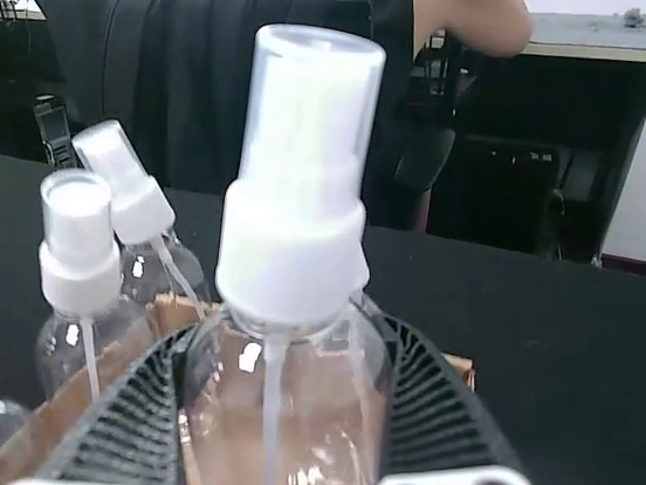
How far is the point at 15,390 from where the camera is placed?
27.0cm

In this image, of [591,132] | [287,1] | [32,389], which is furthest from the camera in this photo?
[591,132]

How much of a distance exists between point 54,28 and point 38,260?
0.343 m

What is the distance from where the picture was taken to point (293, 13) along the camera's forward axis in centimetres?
52.0

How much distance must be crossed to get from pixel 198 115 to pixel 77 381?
17.39 inches

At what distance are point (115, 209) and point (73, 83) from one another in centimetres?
48.9

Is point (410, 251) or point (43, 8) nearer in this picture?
point (410, 251)

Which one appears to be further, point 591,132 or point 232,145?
point 591,132

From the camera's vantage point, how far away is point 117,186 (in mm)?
188

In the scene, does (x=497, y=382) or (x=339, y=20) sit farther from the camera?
(x=339, y=20)

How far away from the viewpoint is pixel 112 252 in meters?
0.165

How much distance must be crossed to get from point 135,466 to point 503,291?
29.3 cm

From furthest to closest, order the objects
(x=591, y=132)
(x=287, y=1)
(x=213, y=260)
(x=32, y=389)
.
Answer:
(x=591, y=132), (x=287, y=1), (x=213, y=260), (x=32, y=389)

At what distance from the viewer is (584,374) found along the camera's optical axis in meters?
0.281

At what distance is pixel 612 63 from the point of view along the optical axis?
4.393ft

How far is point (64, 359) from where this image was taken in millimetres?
173

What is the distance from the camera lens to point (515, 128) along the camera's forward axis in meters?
1.477

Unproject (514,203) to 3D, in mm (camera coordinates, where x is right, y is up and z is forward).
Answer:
(561, 115, 1582)

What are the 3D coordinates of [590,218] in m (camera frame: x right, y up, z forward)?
(0.752, 0.068, 1.527)

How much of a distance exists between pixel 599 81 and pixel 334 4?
1.101m

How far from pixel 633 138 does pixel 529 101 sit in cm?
27.4

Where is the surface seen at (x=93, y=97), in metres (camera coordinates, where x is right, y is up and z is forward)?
(-0.259, 0.163, 0.591)

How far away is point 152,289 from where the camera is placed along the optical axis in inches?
8.28
